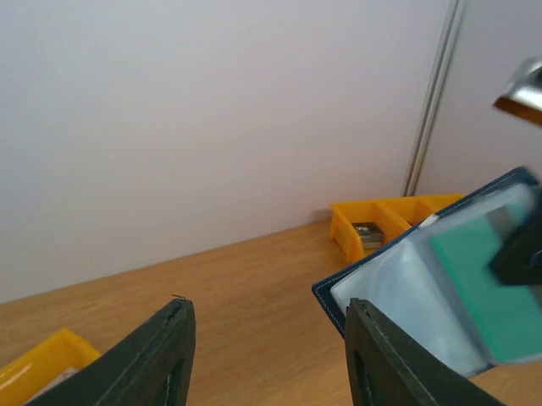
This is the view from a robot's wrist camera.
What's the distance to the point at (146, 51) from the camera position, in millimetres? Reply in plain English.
The distance from the camera to the point at (146, 51) is 494 millimetres.
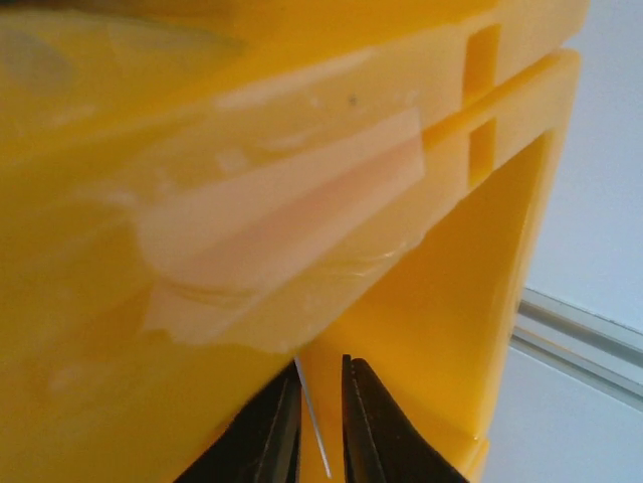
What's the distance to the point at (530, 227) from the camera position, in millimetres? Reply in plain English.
The distance from the camera to the point at (530, 227) is 74 millimetres.
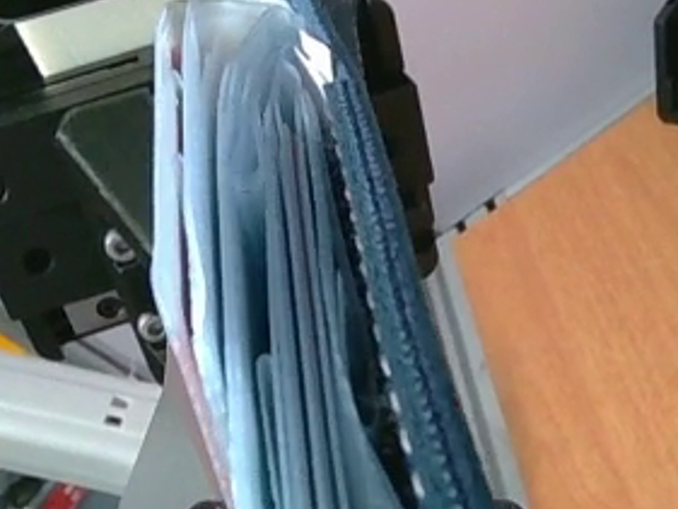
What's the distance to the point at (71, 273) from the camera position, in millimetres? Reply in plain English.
The distance from the camera to the point at (71, 273) is 213 millimetres.
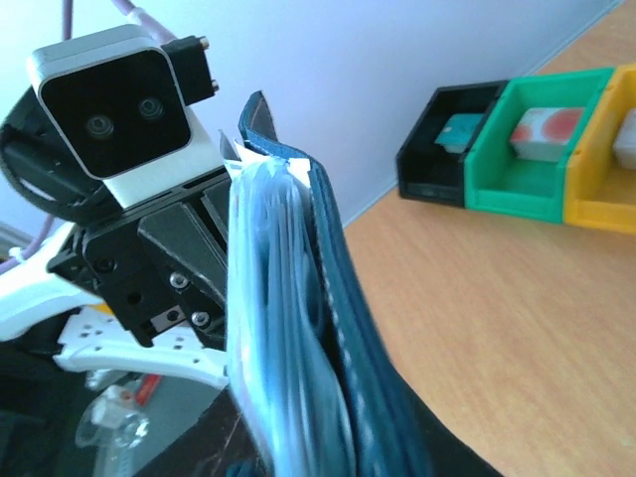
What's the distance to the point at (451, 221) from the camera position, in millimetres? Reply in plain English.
The distance from the camera to the point at (451, 221) is 562 millimetres.
